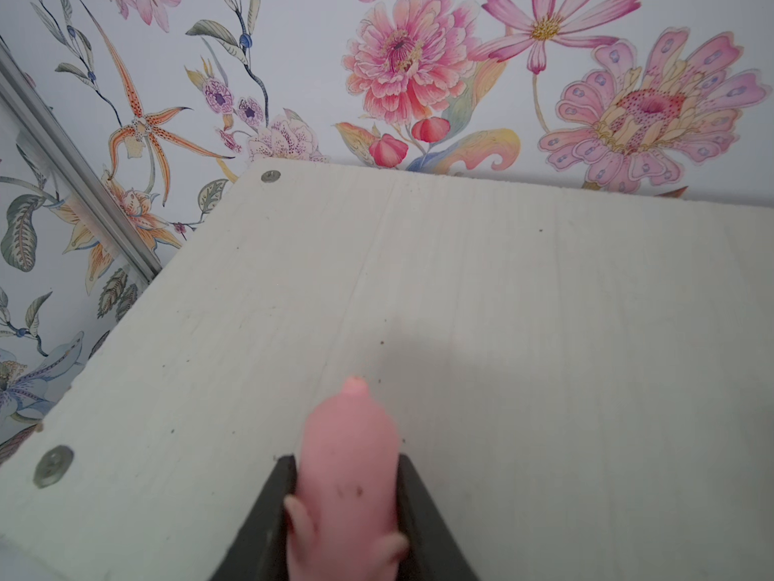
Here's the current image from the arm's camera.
<question>I need to know whether the small pink plastic pig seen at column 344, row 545 is less than 10 mm from the hand's fingertips. Return a boolean.</question>
<answer>false</answer>
